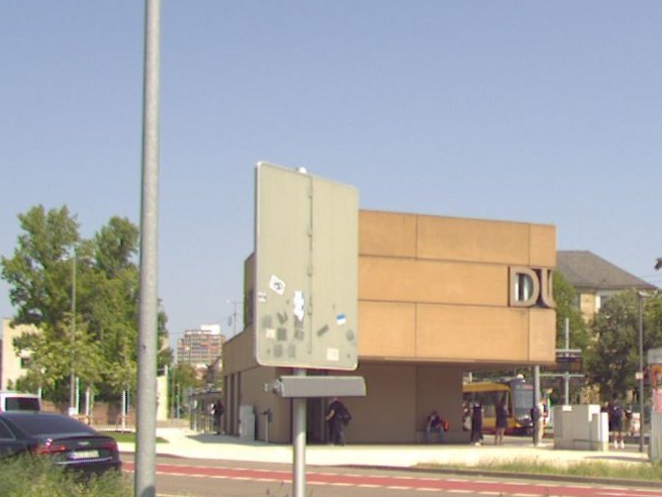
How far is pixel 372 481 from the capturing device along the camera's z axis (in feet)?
64.5

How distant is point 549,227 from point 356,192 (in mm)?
25818

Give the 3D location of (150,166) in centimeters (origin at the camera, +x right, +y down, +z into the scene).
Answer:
(-173, -76, 1020)

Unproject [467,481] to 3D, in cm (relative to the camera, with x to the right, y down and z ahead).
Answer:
(277, 457, 1956)

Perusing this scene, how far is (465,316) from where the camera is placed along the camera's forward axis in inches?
1286

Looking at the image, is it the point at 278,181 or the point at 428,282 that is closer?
the point at 278,181

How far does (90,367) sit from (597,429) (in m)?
23.6

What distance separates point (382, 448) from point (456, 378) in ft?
14.3

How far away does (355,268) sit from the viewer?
8882 mm

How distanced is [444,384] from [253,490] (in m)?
19.0

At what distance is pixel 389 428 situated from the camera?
3510cm

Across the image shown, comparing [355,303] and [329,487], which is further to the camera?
[329,487]

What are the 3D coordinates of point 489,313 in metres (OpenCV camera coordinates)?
(5.32, 2.08, 32.89)

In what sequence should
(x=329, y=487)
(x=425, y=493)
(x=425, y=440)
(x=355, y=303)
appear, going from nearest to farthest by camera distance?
(x=355, y=303) → (x=425, y=493) → (x=329, y=487) → (x=425, y=440)

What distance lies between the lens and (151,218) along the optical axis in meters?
10.1

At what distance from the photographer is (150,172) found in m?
10.2

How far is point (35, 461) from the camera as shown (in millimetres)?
13324

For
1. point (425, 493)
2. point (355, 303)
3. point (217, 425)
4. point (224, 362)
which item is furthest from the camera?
point (224, 362)

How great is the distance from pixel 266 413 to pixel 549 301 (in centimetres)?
1048

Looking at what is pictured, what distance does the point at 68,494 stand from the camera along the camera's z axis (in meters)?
11.7

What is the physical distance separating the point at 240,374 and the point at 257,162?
1436 inches

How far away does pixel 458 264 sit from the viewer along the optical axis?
3287 cm

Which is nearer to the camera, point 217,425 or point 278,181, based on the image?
point 278,181
